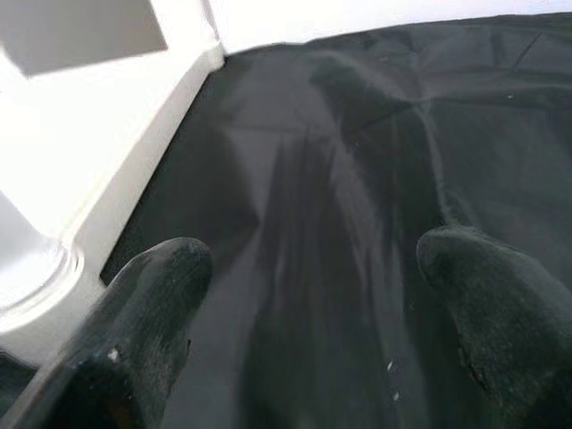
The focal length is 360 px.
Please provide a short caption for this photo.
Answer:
Gripper fingers above a dark sheet
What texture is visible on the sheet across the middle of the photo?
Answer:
The sheet is marked by creases and wrinkles and has a slight sheen.
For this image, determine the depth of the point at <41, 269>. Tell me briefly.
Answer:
The point at <41, 269> is at a depth of 16.7 centimeters.
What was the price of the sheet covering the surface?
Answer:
The photo cannot show its price.
